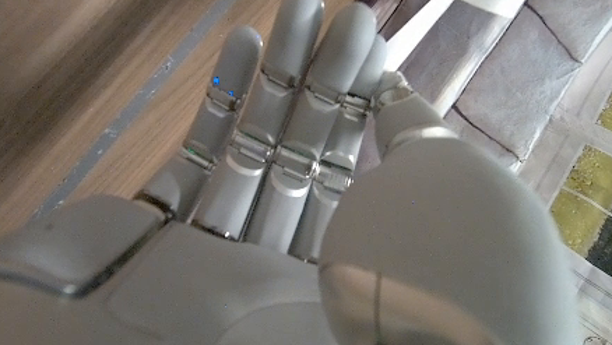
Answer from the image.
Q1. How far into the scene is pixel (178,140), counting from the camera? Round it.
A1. 33 cm

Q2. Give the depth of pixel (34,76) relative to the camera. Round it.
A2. 16 cm

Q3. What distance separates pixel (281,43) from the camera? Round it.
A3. 11 cm

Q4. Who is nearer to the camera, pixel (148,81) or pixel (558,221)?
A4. Pixel (148,81)

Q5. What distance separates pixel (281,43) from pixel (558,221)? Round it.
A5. 56 cm

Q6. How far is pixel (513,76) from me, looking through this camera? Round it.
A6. 53 cm

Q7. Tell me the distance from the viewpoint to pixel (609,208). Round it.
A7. 48 cm

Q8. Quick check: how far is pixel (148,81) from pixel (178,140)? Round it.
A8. 10 cm

